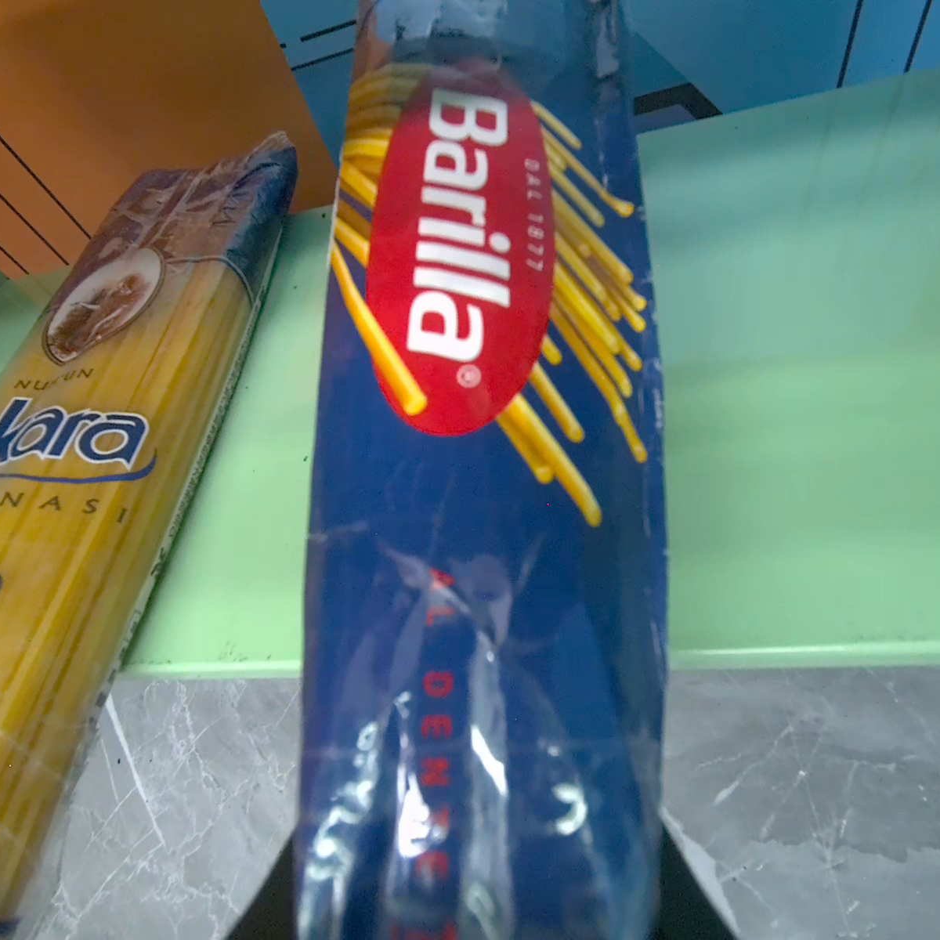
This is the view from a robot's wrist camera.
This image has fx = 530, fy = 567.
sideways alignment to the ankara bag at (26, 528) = 116 mm left
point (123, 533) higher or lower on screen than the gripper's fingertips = higher
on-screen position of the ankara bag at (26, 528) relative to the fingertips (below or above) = above
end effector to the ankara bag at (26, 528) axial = 52 mm
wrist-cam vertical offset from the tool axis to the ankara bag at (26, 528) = 11 mm up
